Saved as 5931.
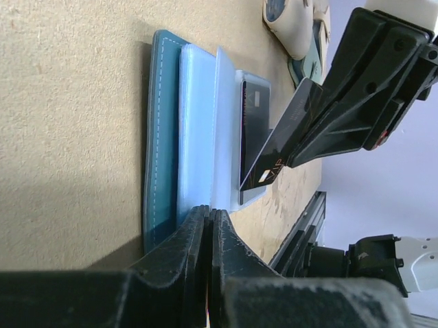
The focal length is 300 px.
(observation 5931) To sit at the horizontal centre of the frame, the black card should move left.
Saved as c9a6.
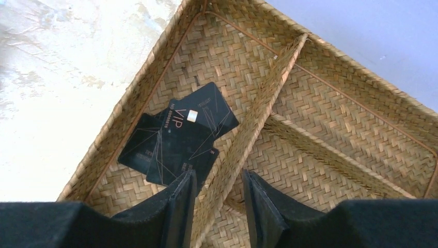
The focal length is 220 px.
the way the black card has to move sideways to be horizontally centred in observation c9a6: right.
